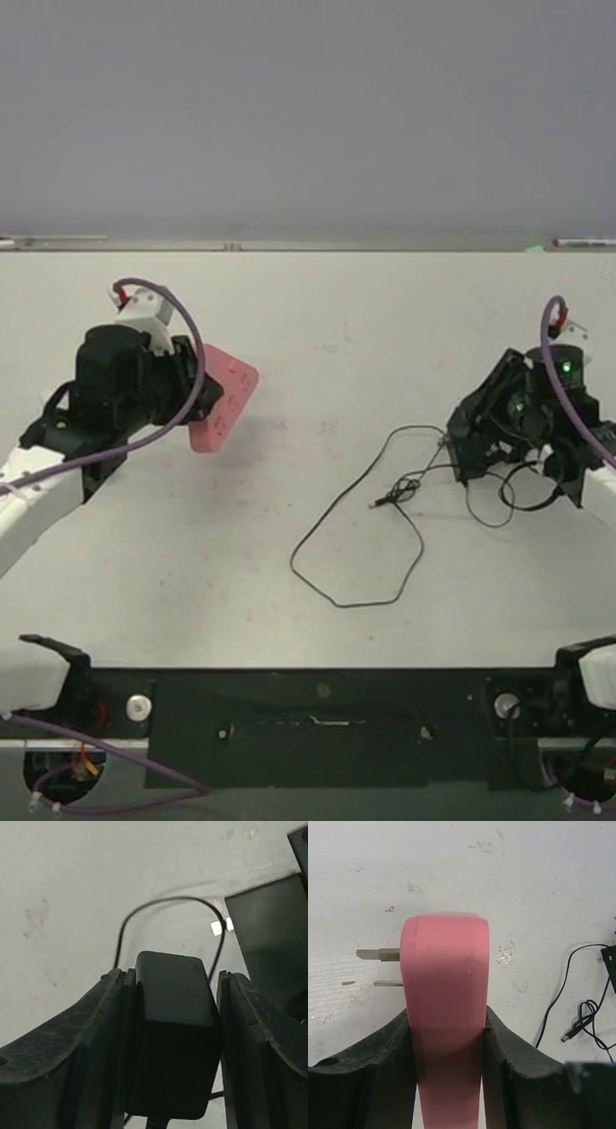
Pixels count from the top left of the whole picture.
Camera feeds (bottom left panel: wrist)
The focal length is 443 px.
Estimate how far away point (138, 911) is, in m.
0.30
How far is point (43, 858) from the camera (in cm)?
34.1
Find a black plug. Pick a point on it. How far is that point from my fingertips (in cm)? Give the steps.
Where the fingertips would meet: pixel (175, 978), depth ≈ 14.9 cm
Black plug: pixel (172, 1031), depth ≈ 12.2 cm
Ahead = object depth − fingertip depth = 12.2 − 14.9 = -2.7 cm
Right of the fingertips ≈ 0.0 cm
Down from the fingertips ≈ 1.2 cm
Distance = √(ahead² + right² + down²) = √((-2.7)² + 0.0² + 1.2²) = 3.0 cm
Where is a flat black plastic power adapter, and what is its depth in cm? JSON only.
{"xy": [270, 935], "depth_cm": 23.1}
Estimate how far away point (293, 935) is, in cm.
22.6
